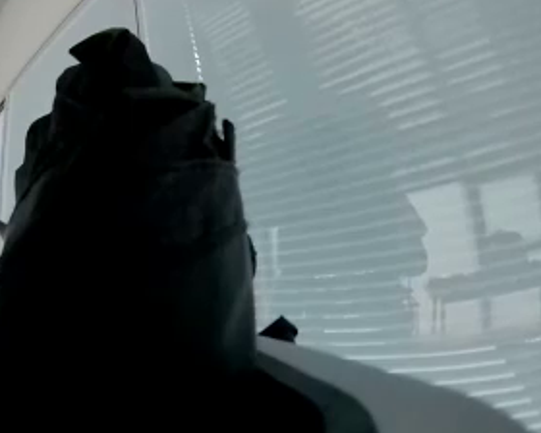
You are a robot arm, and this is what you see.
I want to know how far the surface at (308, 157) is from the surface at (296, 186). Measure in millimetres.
Roughly 55mm.
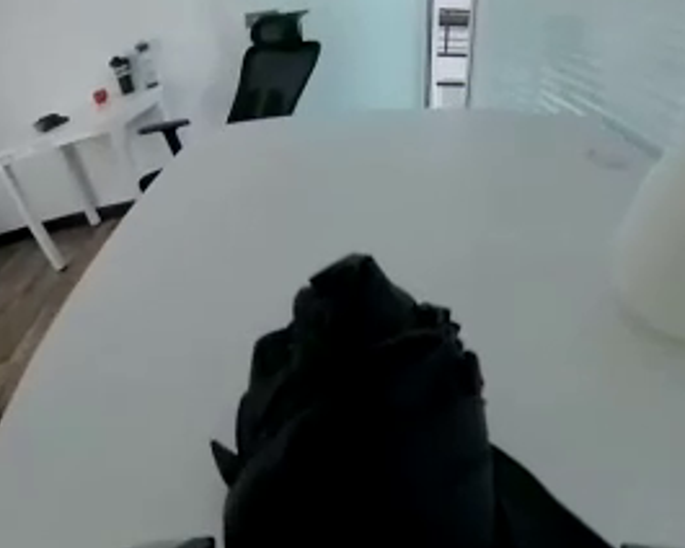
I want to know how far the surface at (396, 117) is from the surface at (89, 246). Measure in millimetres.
Roughly 1904mm.
